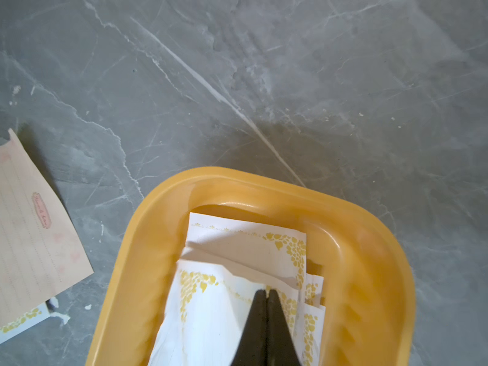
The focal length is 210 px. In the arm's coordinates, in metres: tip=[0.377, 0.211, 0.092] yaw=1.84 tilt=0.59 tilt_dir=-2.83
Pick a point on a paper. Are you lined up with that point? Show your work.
Paper: at (24, 257)
Going straight down, the gripper lands at: (266, 260)
Offset right in the picture ~ -0.213 m
Offset up in the picture ~ 0.001 m
Picture right, in the arm's axes = (cos(yaw), sin(yaw)) = (cos(1.84), sin(1.84)) = (-0.266, 0.964)
Picture up, in the arm's axes = (-sin(yaw), cos(yaw)) = (-0.964, -0.266)
Move = offset right * picture right + offset up * picture up = -0.213 * (-0.266, 0.964) + 0.001 * (-0.964, -0.266) = (0.056, -0.206) m
Goal = tip + move = (0.377, 0.211) + (0.056, -0.206) = (0.433, 0.005) m
Distance to move = sqrt(0.056**2 + (-0.206)**2) = 0.213 m
Lined up (within 0.02 m)? 0.213 >= 0.02, so no
